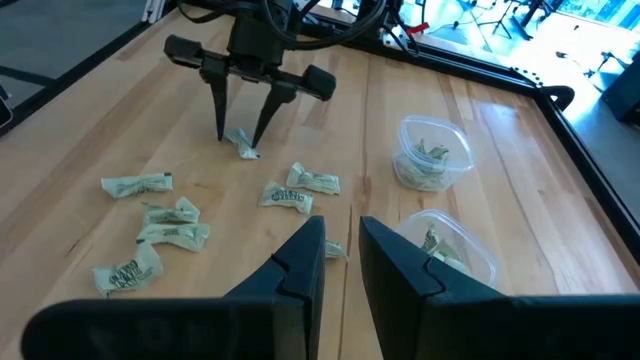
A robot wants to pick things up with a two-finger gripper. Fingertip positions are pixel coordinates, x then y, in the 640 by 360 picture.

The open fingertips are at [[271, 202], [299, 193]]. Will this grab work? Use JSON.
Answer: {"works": false, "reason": "slips"}

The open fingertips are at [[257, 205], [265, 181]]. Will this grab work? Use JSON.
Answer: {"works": false, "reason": "slips"}

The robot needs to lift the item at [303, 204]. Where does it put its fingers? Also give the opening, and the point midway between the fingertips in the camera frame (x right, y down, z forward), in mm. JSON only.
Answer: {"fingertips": [[284, 214], [291, 187]], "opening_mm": 38, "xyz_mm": [-30, 23, 340]}

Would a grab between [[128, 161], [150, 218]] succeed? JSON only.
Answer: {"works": false, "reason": "blocked"}

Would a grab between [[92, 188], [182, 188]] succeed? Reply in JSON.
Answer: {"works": true}

